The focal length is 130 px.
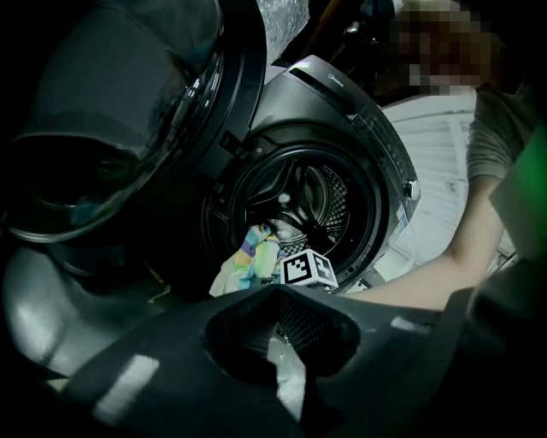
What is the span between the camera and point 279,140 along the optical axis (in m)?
0.24

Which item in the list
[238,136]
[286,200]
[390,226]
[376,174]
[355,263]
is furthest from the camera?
[286,200]

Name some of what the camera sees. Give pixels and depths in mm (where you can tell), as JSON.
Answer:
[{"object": "drum", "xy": [317, 197], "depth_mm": 739}, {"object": "cloth", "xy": [248, 260]}]

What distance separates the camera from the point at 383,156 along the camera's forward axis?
247 millimetres

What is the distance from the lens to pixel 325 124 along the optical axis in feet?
0.73

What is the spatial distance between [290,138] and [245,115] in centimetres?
10.7

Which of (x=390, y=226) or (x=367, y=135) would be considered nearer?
(x=367, y=135)

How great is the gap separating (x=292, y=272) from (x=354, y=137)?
0.31m

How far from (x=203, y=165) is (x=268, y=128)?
5.77 inches

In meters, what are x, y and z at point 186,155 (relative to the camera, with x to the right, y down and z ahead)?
(-0.124, -0.092, 0.149)

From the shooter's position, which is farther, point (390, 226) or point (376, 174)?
point (390, 226)

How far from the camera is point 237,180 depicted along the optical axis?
0.878 feet

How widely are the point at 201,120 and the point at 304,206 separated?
67.0 cm

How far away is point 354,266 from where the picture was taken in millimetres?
358

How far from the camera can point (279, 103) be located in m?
0.21

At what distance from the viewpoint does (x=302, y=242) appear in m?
0.77

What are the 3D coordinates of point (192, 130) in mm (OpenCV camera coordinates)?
(-107, -118, 132)

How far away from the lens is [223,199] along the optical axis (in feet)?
0.90
